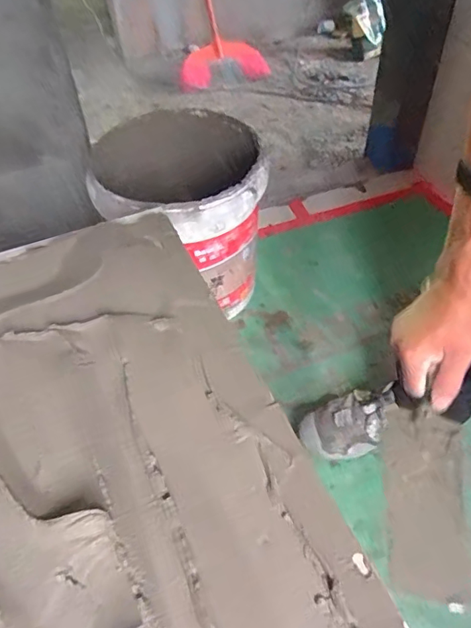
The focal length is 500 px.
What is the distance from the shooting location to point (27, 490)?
456 mm

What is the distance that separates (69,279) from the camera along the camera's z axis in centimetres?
61.5

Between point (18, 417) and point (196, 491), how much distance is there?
193 mm

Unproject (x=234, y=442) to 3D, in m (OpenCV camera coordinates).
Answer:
(0.000, 0.118, 0.479)

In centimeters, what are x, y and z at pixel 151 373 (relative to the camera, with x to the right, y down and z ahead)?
(-8.7, 5.9, 53.0)

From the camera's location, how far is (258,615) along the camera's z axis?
15.36 inches

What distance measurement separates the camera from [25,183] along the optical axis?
1.03 meters

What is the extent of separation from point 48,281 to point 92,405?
0.636ft

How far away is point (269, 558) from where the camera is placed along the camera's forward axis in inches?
16.59

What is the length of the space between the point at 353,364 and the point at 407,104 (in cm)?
84.5

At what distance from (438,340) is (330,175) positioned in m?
1.06

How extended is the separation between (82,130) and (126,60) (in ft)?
3.33

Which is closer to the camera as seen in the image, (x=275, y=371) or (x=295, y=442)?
(x=295, y=442)

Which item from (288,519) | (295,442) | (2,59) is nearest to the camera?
(288,519)

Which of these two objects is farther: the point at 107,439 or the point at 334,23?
the point at 334,23

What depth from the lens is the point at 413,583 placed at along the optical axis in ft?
1.38

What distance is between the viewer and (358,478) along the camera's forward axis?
86.2cm

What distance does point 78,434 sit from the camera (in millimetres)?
486

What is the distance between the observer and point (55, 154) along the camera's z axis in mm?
982

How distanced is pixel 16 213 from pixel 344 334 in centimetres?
76.6

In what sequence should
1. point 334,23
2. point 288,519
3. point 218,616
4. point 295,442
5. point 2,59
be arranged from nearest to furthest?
1. point 218,616
2. point 288,519
3. point 295,442
4. point 2,59
5. point 334,23

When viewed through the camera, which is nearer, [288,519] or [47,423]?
[288,519]

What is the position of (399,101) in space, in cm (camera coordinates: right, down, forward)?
(47.0, -61.5, 137.8)
